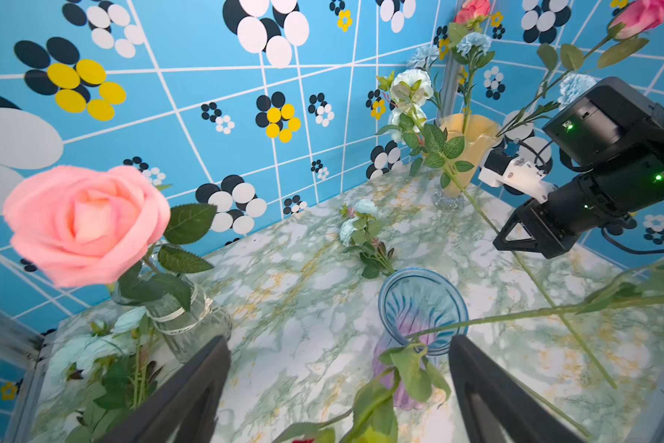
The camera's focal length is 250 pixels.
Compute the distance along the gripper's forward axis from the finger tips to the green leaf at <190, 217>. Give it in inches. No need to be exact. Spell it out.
Four inches.
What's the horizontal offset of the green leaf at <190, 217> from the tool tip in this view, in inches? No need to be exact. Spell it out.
Left: five inches.
